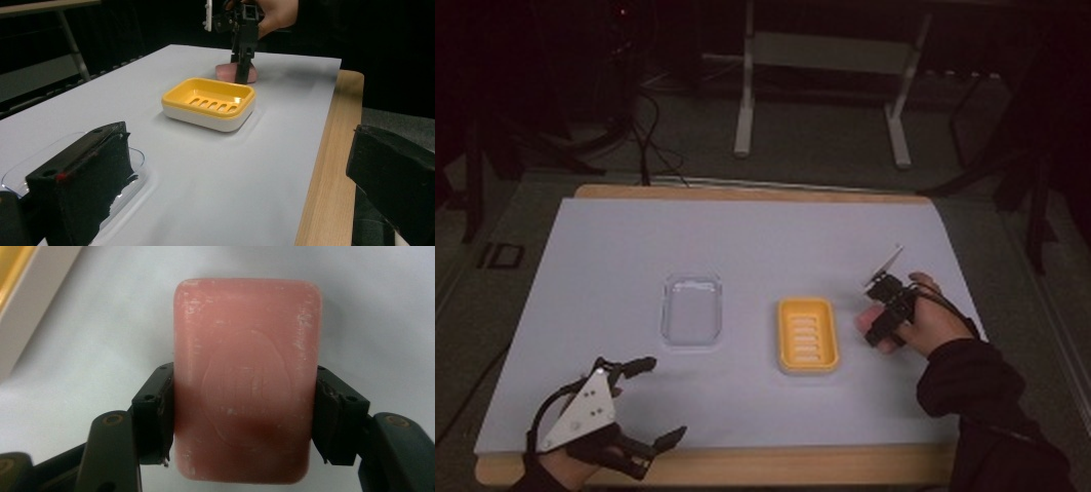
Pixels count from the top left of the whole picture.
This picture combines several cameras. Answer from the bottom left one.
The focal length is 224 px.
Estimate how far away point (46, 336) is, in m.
0.107
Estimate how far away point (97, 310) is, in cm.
10.5
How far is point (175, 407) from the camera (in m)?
0.076
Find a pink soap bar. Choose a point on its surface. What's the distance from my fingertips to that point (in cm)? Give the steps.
Where the fingertips would meet: pixel (234, 382), depth ≈ 11.2 cm
Pink soap bar: pixel (246, 379), depth ≈ 7.0 cm
Forward = object depth − fingertip depth = 7.0 − 11.2 = -4.2 cm
Right of the fingertips ≈ 0.0 cm
Down from the fingertips ≈ -0.3 cm
Total distance = √(forward² + right² + down²) = √((-4.2)² + 0.0² + (-0.3)²) = 4.2 cm
